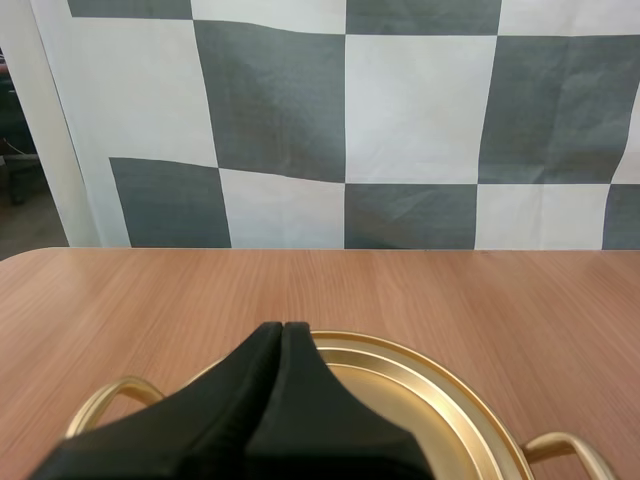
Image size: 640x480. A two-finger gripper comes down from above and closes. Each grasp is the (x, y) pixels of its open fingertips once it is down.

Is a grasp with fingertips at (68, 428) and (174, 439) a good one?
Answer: Yes

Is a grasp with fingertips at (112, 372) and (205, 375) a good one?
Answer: No

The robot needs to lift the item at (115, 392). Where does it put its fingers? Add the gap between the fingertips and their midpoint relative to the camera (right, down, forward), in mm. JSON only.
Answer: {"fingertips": [[101, 418], [149, 443]], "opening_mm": 32, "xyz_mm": [-96, 91, 183]}

